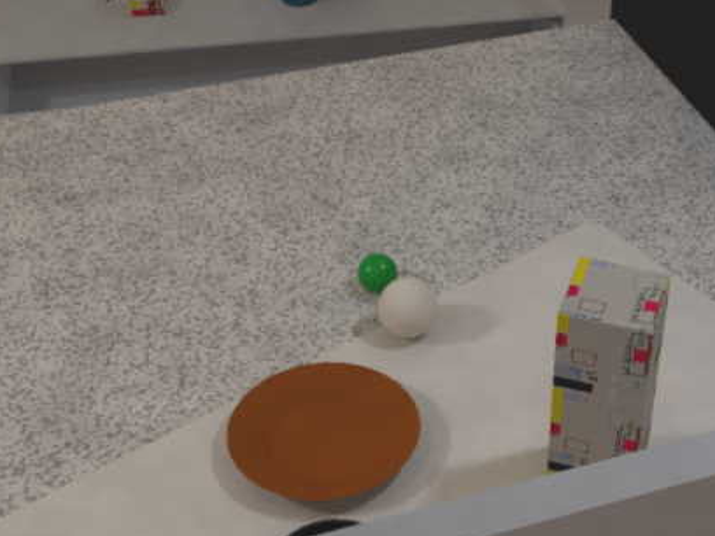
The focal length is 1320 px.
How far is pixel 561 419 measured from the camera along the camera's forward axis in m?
1.021

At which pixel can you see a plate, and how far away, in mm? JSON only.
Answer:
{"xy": [323, 431], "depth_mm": 1157}

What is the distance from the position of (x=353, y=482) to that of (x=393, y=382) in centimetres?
11.6

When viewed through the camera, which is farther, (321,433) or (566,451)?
(321,433)

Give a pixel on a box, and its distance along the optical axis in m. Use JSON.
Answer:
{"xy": [605, 363], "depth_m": 0.970}

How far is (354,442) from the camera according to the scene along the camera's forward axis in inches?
45.08

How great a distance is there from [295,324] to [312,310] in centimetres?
2.6

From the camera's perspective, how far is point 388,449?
112.9 centimetres

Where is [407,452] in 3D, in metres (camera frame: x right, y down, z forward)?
(0.042, 0.156, 1.111)

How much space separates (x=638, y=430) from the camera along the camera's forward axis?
0.998 meters

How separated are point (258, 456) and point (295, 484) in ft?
0.154

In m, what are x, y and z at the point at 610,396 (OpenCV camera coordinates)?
(0.191, 0.097, 0.988)

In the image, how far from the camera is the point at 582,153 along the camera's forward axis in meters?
1.490

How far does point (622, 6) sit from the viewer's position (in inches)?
66.84

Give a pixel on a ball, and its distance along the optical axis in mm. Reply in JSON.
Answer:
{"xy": [377, 272], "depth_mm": 1284}

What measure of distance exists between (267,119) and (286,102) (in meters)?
0.043

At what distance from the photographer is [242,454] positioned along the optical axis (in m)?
1.124

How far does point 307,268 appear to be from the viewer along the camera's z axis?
53.02 inches
